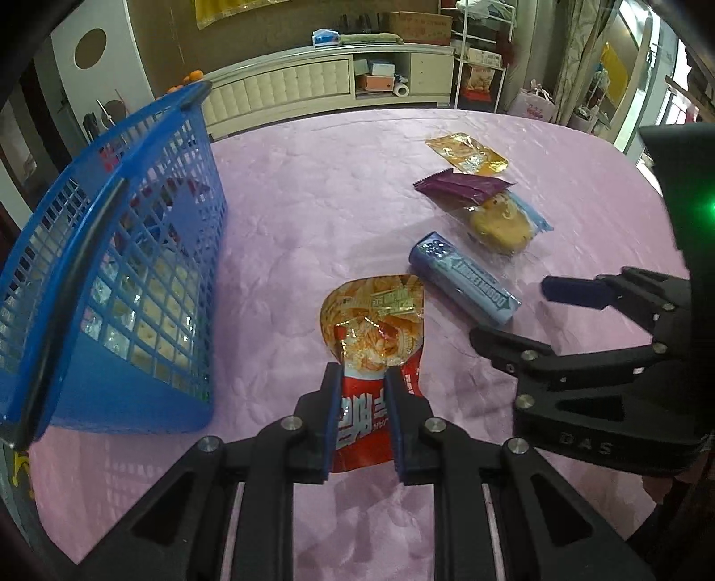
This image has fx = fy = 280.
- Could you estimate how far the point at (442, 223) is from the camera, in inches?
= 8.9
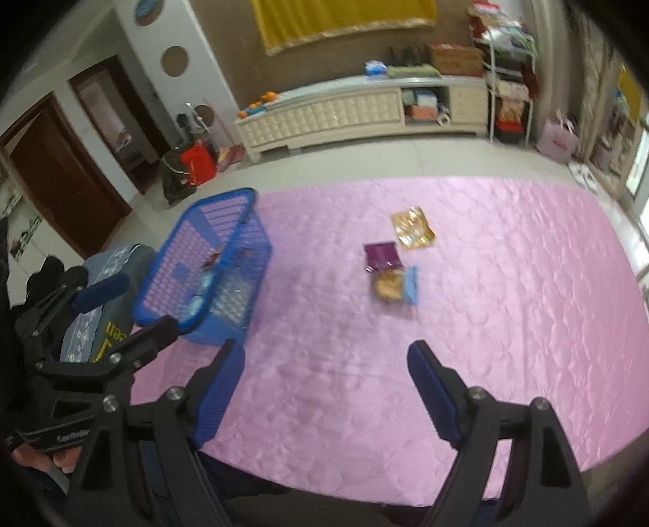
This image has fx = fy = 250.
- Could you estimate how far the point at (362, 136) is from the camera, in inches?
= 59.0
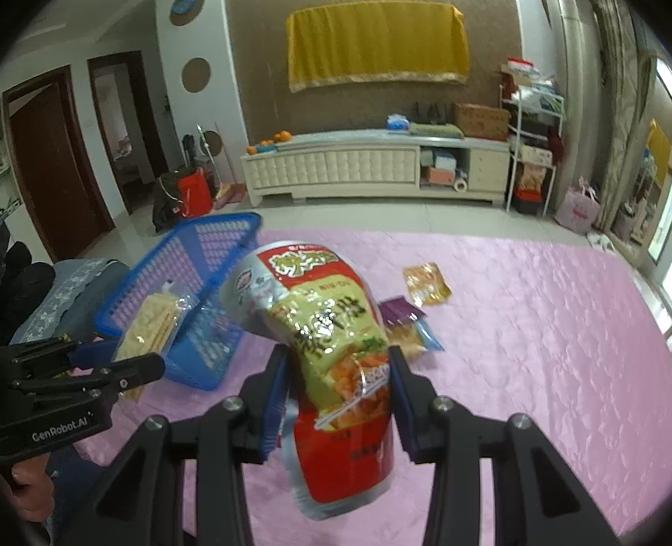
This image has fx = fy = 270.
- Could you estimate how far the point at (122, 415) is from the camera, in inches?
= 10.3
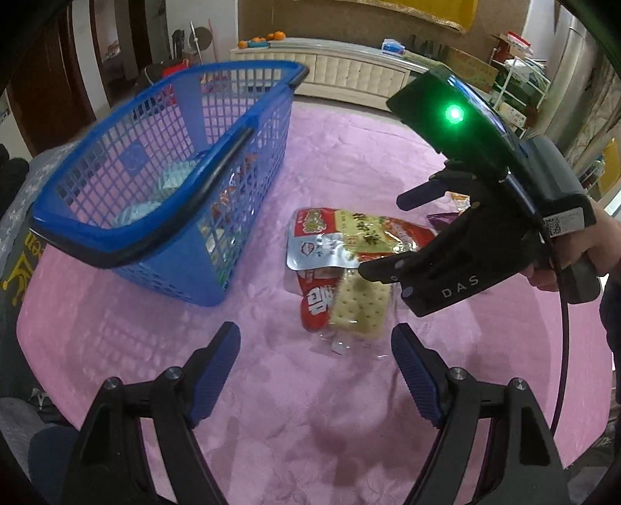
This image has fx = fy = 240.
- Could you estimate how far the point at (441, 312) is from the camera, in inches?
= 7.7
